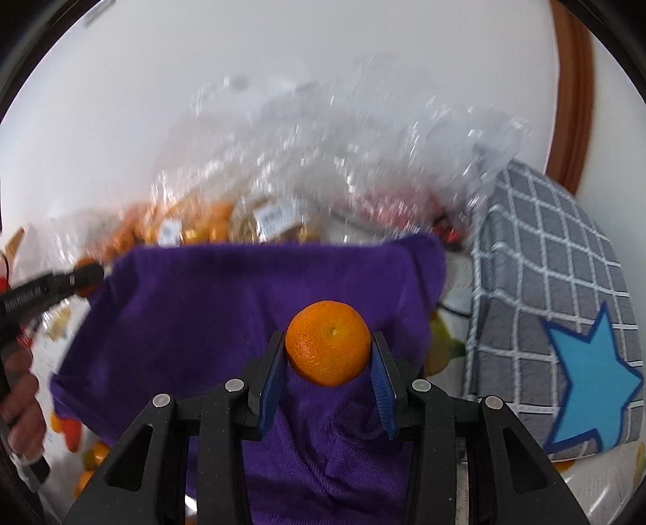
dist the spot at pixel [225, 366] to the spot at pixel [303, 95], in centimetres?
31.5 cm.
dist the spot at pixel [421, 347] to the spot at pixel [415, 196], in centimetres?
14.1 cm.
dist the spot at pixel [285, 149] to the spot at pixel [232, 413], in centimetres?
27.5 cm.
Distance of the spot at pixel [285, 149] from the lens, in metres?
0.262 m.
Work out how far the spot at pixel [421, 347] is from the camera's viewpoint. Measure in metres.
0.140 m.
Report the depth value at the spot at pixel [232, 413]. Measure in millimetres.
63 mm.
